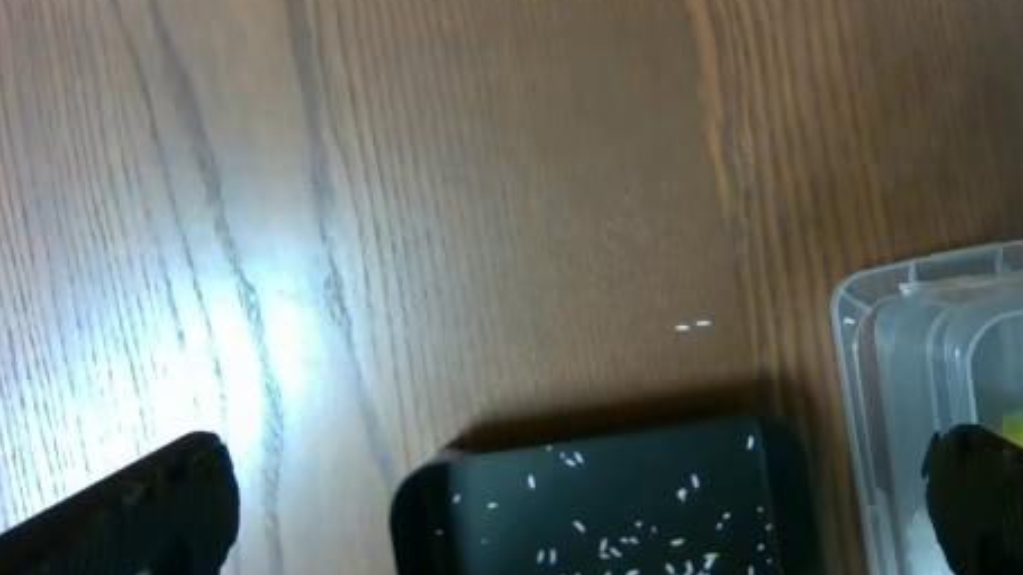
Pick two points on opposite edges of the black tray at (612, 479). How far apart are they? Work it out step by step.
Real size ≈ 20.7 cm
Edges: (392, 517), (810, 513)
Size in the image = √((810 − 392)² + (517 − 513)²) = 418 px
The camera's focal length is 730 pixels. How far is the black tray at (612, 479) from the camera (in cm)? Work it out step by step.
Distance from the camera = focal length × real size / size in the image = 730 × 20.7 / 418 = 36.2 cm
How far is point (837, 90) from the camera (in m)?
0.370
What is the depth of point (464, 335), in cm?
36.1
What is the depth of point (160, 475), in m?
0.080
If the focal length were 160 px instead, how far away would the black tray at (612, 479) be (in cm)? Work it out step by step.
Distance from the camera = focal length × real size / size in the image = 160 × 20.7 / 418 = 7.9 cm
